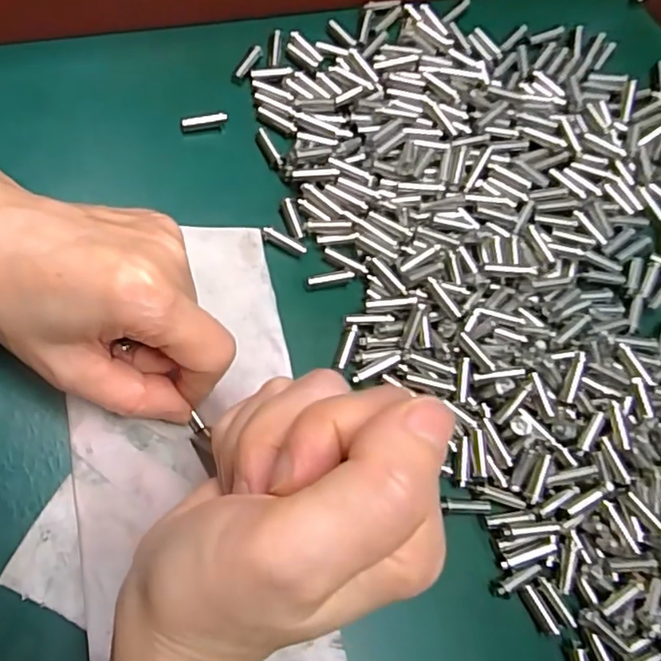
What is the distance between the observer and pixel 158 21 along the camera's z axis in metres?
0.286

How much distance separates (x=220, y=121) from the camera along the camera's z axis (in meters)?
0.276

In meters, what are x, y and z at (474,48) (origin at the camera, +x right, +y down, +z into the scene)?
(0.066, -0.143, 0.338)

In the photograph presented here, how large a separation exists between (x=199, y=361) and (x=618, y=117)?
0.266m

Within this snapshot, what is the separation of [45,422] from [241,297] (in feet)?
0.315

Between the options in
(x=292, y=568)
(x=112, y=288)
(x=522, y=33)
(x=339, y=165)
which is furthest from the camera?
(x=522, y=33)

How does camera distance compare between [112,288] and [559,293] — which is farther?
[559,293]

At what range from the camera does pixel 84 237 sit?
17.5 cm

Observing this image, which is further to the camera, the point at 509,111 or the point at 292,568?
the point at 509,111

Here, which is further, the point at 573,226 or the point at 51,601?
the point at 573,226

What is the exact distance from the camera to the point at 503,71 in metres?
0.339

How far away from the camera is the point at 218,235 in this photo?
25.6 cm

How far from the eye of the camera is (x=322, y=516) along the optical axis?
0.118 metres

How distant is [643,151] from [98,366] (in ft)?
0.943

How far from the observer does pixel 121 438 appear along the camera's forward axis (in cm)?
21.1

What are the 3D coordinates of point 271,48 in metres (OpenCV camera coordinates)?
(-0.034, -0.138, 0.300)

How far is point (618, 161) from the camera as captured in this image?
33.2 cm

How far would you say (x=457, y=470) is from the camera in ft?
0.812

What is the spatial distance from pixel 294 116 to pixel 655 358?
194mm

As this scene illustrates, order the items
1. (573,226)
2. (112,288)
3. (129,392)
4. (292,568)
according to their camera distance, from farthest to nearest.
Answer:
(573,226) → (129,392) → (112,288) → (292,568)

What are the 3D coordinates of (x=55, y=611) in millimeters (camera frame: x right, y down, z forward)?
(-98, 100, 182)

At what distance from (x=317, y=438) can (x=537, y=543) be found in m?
0.144

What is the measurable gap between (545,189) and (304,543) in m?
0.250
